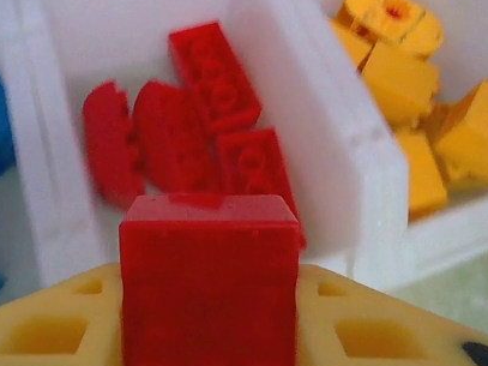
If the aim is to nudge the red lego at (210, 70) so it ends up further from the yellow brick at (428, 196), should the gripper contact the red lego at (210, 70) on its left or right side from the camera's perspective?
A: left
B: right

B

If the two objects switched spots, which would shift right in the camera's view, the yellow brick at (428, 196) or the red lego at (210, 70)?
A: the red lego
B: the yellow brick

A

